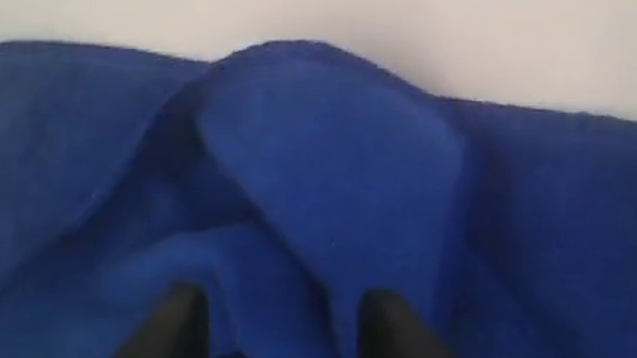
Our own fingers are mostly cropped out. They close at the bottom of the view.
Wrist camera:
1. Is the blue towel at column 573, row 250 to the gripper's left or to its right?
right
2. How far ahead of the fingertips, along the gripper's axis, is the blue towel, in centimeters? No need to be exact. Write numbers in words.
six centimetres
